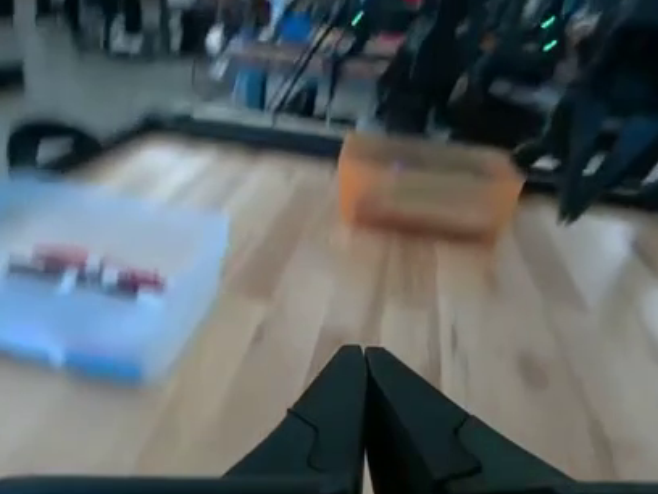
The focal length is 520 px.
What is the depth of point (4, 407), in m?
0.285
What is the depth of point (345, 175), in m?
0.527
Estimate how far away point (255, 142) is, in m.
0.745
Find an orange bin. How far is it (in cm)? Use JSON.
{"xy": [421, 184], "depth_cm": 52.3}
